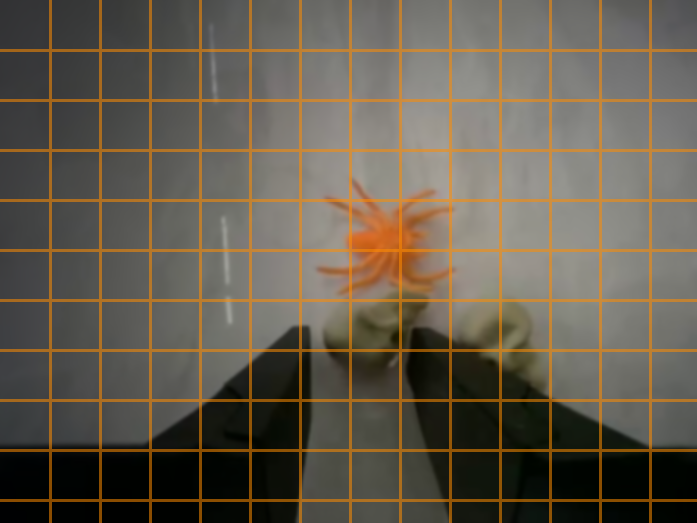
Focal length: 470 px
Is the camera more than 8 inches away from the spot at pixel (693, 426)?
No
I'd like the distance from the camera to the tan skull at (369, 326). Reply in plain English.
From where the picture was taken, the tan skull at (369, 326) is about 4.3 inches away.
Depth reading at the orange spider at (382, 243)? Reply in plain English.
Relative to the camera, the orange spider at (382, 243) sits at a depth of 4.6 inches.
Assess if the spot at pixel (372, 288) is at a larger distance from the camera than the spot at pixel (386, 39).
No
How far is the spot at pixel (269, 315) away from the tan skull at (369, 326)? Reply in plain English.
The actual distance between the spot at pixel (269, 315) and the tan skull at (369, 326) is close to 1.0 inches.
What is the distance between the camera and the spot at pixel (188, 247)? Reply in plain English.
From the viewpoint of this photo, the spot at pixel (188, 247) is 4.8 inches away.
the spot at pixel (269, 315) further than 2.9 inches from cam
Yes
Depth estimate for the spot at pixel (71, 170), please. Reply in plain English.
Seen from the camera, the spot at pixel (71, 170) lies at a depth of 5.1 inches.
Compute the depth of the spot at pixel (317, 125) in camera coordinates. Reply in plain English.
The image puts the spot at pixel (317, 125) at a depth of 5.1 inches.
